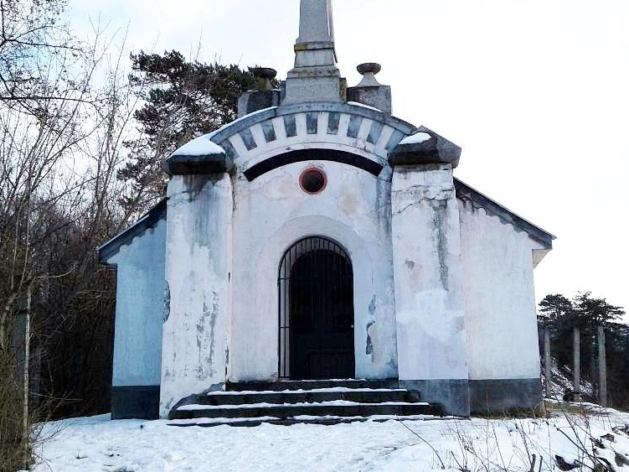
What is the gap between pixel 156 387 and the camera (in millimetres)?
12771

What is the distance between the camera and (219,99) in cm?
2727

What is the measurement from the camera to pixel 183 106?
26.2 m

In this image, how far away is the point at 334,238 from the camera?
12.9m

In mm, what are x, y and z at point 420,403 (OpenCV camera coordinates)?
(1540, 2438, 11142)

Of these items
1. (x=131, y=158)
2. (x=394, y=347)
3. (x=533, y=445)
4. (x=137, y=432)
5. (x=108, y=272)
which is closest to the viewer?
(x=533, y=445)

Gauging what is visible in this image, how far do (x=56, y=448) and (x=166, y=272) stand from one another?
4.07m

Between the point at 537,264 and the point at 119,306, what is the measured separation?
7509mm

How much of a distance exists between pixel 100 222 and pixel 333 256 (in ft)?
31.3

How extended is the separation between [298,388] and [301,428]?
1747mm

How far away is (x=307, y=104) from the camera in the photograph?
13.0m

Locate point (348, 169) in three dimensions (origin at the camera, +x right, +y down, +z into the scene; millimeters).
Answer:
(585, -1128, 12856)

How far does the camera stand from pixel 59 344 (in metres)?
17.9

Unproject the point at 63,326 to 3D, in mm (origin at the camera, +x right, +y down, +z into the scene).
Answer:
(-5869, 2107, 17886)

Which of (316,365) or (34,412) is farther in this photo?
(316,365)

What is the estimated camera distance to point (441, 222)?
39.3 ft

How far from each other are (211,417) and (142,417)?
2169mm

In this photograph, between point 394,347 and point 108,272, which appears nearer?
point 394,347

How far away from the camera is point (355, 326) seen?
1245 centimetres

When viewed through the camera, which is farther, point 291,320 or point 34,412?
point 291,320

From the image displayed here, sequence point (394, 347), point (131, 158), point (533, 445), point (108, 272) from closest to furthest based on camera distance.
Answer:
point (533, 445)
point (394, 347)
point (108, 272)
point (131, 158)

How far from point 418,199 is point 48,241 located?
10296mm

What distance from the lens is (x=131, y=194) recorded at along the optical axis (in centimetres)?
2409
